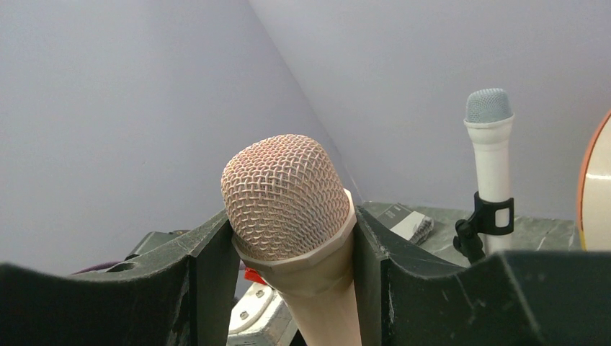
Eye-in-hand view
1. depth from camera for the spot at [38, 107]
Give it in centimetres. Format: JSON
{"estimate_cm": 58.6}
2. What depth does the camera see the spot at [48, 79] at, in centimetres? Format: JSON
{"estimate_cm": 59.5}
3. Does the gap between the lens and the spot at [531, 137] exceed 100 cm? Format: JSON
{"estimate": false}
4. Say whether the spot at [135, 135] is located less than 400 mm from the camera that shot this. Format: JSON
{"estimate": false}
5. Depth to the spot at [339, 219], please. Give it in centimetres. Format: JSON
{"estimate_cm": 11.5}
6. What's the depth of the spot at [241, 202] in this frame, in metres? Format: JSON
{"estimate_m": 0.109}
